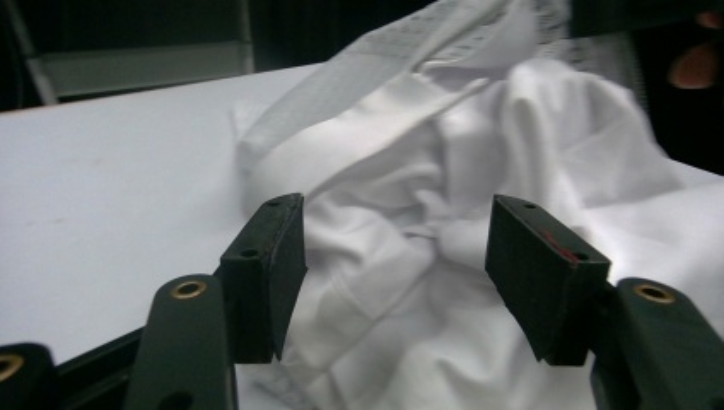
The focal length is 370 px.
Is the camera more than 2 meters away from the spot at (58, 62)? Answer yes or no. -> No.
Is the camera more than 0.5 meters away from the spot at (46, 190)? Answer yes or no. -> No.
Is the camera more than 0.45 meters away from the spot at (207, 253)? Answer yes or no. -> No.
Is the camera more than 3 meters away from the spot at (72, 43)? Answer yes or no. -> No.
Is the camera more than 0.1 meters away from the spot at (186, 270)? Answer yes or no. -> Yes.
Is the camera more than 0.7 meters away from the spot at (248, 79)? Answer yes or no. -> No.
